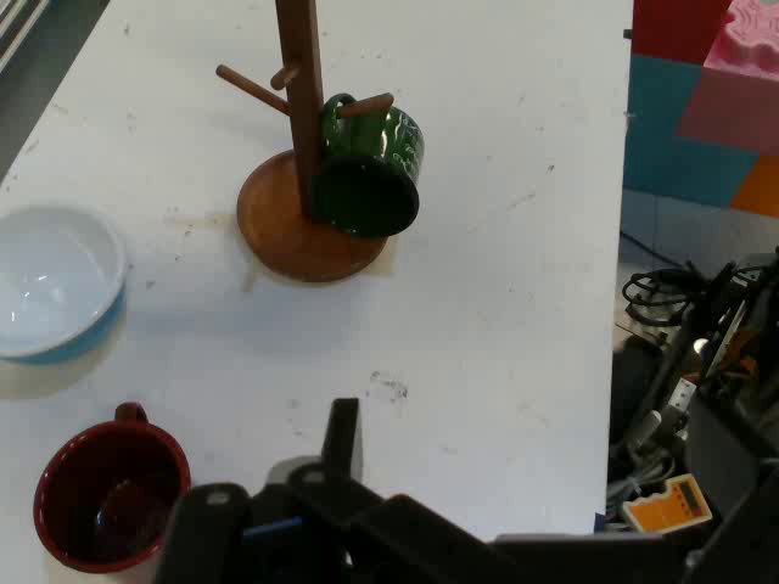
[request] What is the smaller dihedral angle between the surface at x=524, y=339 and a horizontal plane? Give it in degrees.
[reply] 0
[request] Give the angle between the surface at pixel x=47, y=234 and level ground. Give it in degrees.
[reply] 46
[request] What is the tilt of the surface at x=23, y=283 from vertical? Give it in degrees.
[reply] 54
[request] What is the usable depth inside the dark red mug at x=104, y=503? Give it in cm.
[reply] 8
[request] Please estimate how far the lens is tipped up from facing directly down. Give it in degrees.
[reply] 31
